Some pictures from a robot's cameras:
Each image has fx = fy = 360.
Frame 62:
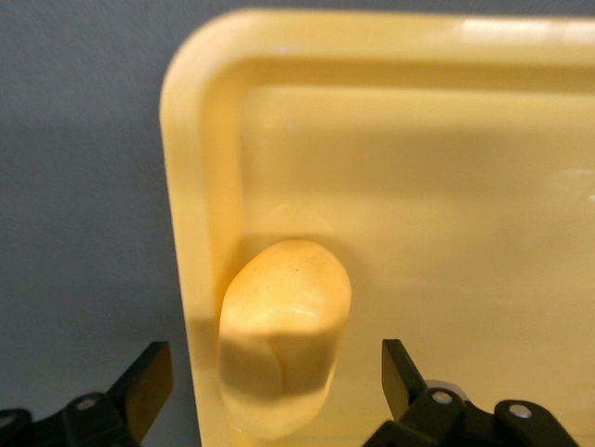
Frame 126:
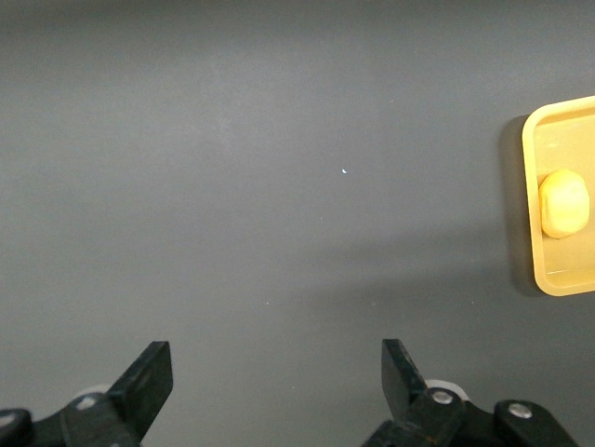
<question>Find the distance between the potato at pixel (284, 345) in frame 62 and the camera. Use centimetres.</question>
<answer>Along the camera's viewing axis, the potato at pixel (284, 345) in frame 62 is 14.8 cm out.</answer>
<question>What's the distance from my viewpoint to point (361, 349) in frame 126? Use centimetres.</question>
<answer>Point (361, 349) in frame 126 appears at a camera distance of 55.8 cm.</answer>
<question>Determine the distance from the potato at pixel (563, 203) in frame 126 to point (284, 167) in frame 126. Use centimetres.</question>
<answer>The potato at pixel (563, 203) in frame 126 and point (284, 167) in frame 126 sit about 37.1 cm from each other.</answer>
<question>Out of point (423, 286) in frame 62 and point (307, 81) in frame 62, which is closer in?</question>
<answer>Depth-wise, of point (423, 286) in frame 62 and point (307, 81) in frame 62, the nearer is point (307, 81) in frame 62.</answer>
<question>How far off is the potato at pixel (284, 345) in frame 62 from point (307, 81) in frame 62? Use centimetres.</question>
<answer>The direct distance between point (307, 81) in frame 62 and the potato at pixel (284, 345) in frame 62 works out to 11.1 cm.</answer>
